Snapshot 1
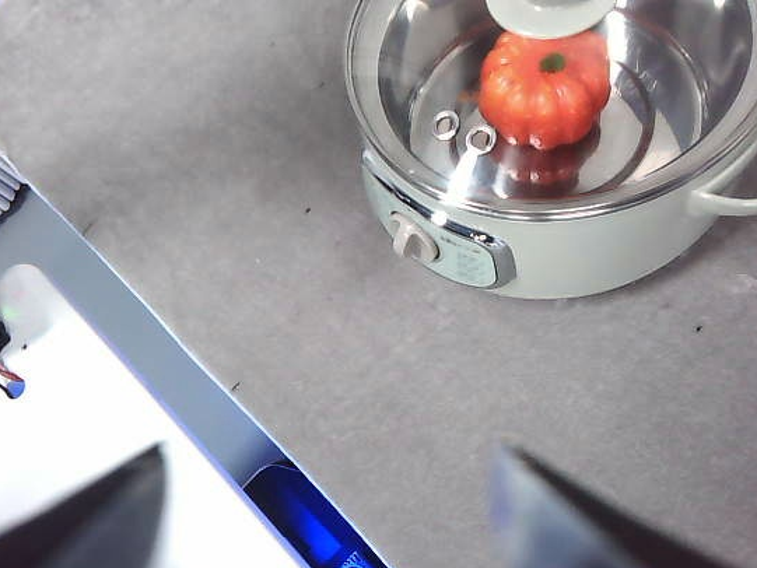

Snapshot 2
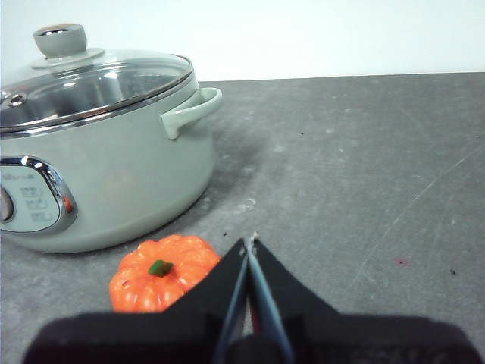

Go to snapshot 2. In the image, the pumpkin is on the left.
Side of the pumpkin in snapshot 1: right.
